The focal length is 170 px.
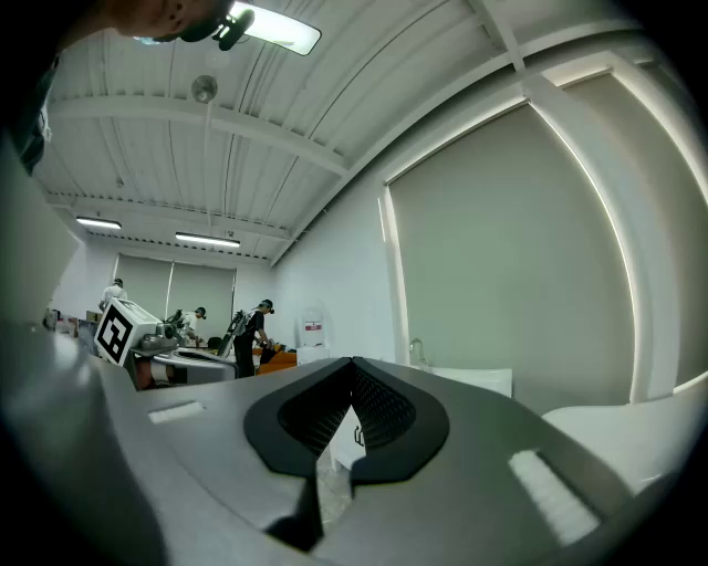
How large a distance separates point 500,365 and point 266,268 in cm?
487.3

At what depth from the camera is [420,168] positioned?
131.1cm

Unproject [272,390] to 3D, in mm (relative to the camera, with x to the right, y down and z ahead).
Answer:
(-39, 52, 63)

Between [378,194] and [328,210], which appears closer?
[378,194]

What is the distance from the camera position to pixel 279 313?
3.546m

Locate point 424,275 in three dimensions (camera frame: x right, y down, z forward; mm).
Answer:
(511, -12, 1230)

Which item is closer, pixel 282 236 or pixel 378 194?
pixel 378 194

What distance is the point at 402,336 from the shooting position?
4.121 ft

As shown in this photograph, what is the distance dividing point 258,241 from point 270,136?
2610 mm

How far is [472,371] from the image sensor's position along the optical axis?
766mm

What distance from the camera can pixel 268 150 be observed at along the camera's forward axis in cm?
137.8

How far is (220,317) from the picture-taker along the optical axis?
3.392m

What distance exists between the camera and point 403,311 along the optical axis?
1.318 metres

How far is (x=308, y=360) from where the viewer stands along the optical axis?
5.566 ft

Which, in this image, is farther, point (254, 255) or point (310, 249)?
point (254, 255)

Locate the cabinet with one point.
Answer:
(465, 381)

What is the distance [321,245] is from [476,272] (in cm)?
186.3

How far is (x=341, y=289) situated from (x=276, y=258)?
2809 mm
